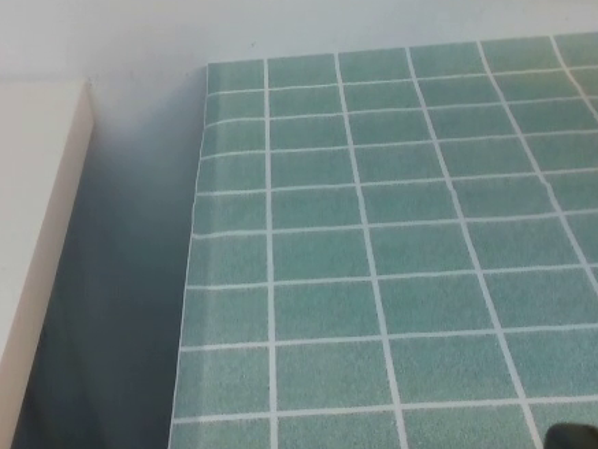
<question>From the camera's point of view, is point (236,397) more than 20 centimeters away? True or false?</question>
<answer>true</answer>
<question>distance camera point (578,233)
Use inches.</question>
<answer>17 inches</answer>
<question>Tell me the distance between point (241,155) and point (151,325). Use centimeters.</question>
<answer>32 centimeters</answer>
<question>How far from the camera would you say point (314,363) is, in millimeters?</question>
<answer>367 millimeters</answer>
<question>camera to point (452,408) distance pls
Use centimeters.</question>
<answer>34 centimeters</answer>
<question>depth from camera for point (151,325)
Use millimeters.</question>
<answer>790 millimeters</answer>
